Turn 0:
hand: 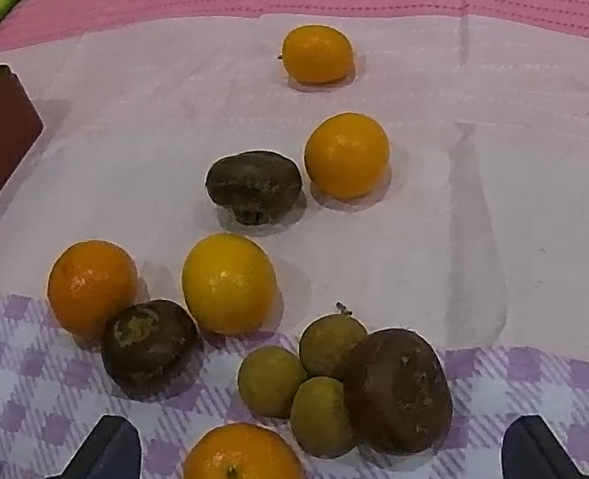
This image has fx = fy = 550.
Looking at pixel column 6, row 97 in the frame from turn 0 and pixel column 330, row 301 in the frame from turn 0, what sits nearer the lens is pixel column 330, row 301 in the frame from turn 0.
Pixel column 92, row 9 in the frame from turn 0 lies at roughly 448 mm from the camera.
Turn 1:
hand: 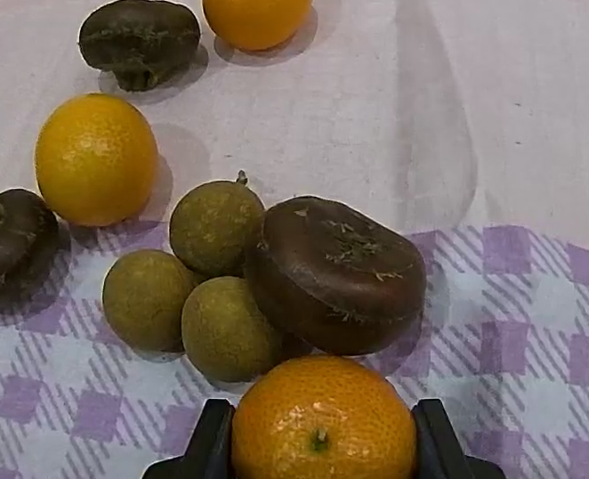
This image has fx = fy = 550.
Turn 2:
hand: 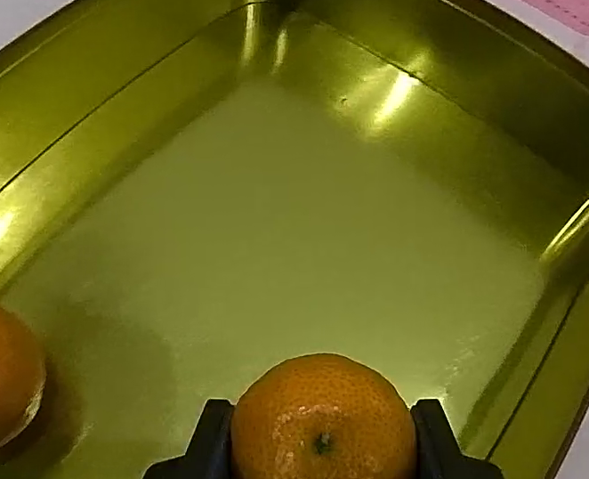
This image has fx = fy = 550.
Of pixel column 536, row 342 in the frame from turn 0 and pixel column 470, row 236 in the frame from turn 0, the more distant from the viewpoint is pixel column 470, row 236 in the frame from turn 0.
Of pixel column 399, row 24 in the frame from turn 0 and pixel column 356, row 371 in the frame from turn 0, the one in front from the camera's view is pixel column 356, row 371 in the frame from turn 0.
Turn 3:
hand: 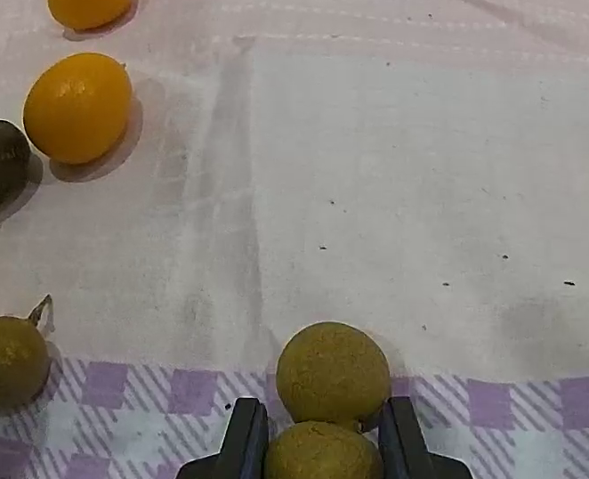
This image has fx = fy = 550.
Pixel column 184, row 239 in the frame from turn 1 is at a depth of 134 mm.
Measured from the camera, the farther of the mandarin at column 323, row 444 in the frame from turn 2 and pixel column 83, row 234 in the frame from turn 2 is pixel column 83, row 234 in the frame from turn 2.
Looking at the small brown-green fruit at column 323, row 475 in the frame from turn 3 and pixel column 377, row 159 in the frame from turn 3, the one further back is pixel column 377, row 159 in the frame from turn 3.
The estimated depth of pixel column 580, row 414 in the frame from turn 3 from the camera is 118 mm.
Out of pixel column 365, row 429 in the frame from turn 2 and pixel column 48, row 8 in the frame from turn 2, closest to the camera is pixel column 365, row 429 in the frame from turn 2.
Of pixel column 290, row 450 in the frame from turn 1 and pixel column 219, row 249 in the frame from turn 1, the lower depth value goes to pixel column 290, row 450 in the frame from turn 1.
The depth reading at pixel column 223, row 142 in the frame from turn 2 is 187 mm.
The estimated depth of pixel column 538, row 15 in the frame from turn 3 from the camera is 202 mm.
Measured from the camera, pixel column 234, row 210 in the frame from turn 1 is 133 mm away.
